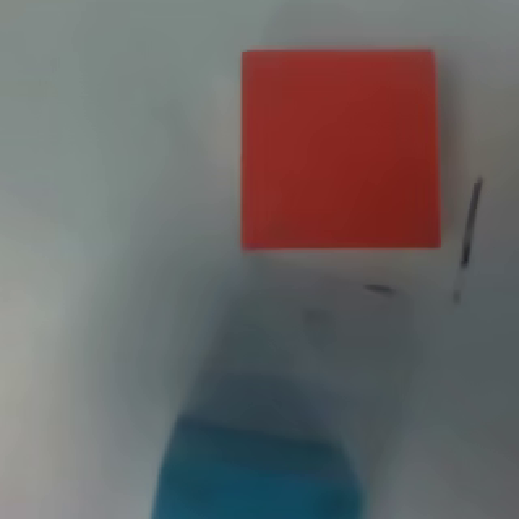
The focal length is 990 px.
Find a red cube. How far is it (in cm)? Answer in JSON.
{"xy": [339, 151], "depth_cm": 19.4}
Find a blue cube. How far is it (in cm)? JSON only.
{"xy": [260, 471], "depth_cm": 19.0}
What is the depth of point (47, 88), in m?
0.234
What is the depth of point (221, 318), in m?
0.228
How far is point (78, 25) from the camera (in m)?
0.237
